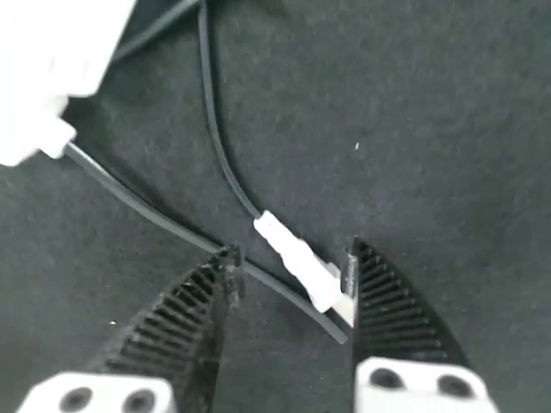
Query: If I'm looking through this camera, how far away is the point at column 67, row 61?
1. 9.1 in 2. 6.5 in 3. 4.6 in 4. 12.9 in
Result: 3.
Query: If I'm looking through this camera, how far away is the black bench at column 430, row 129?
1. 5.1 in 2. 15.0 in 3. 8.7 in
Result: 1.
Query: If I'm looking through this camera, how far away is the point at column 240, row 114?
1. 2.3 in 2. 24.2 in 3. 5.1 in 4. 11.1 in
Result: 3.
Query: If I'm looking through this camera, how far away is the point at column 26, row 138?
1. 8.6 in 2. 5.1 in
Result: 2.
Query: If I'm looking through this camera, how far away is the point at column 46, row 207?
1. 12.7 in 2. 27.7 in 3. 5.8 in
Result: 3.
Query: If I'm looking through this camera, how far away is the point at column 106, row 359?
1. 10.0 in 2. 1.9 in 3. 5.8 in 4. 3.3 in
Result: 4.
